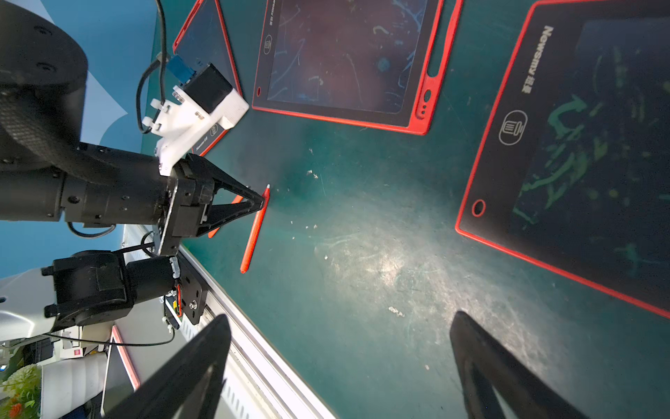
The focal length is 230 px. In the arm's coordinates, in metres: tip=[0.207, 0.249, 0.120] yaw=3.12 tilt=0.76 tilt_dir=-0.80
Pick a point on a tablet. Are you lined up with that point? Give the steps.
Tablet: at (345, 54)
Where the gripper would land if lowered vertically: (421, 272)
Error right in the image ≈ -0.068 m
Error up in the image ≈ 0.186 m
Image right, in the arm's axes = (cos(yaw), sin(yaw)) = (cos(3.12), sin(3.12)) = (-1.000, 0.022)
Image up, in the arm's axes = (-sin(yaw), cos(yaw)) = (-0.022, -1.000)
Move = error right · image right + error up · image up = -0.068 · (-1.000, 0.022) + 0.186 · (-0.022, -1.000) = (0.064, -0.187) m
Goal = tip + move = (0.207, 0.249) + (0.064, -0.187) = (0.271, 0.062) m
Distance to move = √(0.064² + (-0.187)²) = 0.198 m
Lined up (within 0.02 m)? 0.198 ≥ 0.02, so no
